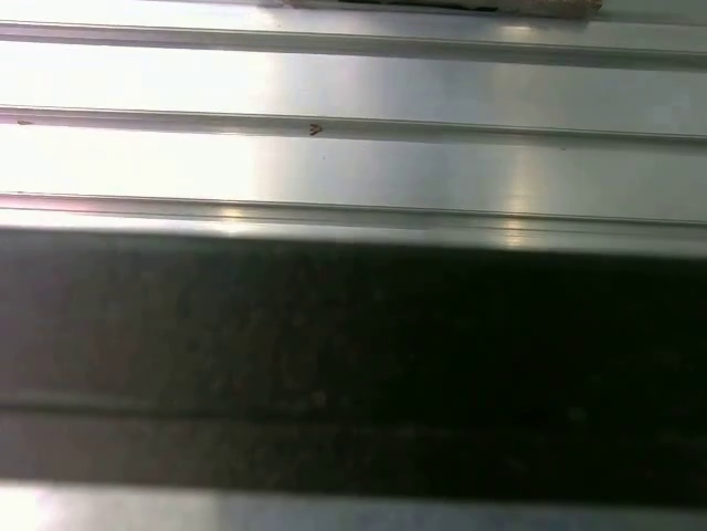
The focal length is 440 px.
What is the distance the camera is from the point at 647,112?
0.20m

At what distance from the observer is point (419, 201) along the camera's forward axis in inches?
7.80

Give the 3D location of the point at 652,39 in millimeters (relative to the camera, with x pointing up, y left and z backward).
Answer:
(108, -141, -203)

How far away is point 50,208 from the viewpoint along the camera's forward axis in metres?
0.20

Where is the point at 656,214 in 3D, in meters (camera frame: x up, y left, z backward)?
(0.025, -0.138, -0.195)

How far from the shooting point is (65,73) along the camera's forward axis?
0.20 metres

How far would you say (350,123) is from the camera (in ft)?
0.66

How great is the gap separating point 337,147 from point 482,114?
0.224ft

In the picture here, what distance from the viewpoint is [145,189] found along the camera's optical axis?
0.644ft

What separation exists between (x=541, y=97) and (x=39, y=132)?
23.1 centimetres

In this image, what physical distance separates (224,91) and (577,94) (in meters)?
0.16

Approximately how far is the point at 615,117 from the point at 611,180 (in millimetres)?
30

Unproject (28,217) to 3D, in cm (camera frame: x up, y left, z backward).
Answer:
(2.4, 14.5, -19.5)

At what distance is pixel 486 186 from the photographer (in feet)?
0.65

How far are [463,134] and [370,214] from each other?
57 mm

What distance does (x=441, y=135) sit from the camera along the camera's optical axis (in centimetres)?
20.1

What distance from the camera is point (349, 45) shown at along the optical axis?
0.665ft

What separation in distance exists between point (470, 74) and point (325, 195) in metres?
0.09
